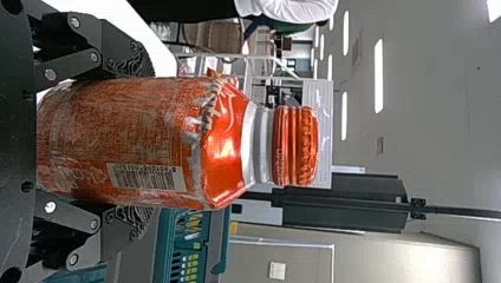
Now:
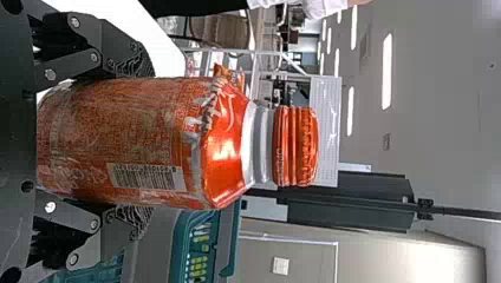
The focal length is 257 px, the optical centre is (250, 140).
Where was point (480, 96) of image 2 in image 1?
[468, 97]
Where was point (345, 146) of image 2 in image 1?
[339, 150]
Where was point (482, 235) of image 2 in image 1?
[477, 234]
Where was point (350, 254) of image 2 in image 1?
[346, 256]
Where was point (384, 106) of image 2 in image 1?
[377, 110]
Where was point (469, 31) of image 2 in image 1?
[456, 35]
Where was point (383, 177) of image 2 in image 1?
[377, 178]
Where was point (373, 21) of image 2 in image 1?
[364, 27]
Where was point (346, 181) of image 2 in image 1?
[340, 182]
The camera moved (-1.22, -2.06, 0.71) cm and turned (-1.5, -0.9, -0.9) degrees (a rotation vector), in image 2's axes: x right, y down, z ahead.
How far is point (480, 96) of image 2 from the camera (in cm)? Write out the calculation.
Match in image 1: (468, 97)
Lens distortion: small
Without the rotation = (468, 97) rotated by (1.5, 0.9, 0.9) degrees = (477, 93)
Disparity in x = 477 - 480 = -3 px, too small to triangulate
Depth: about 219.6 cm
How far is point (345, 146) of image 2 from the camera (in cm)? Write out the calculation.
Match in image 1: (339, 150)
Lens distortion: small
Without the rotation = (339, 150) rotated by (1.5, 0.9, 0.9) degrees = (343, 145)
Disparity in x = 343 - 345 = -2 px, too small to triangulate
Depth: about 621.1 cm
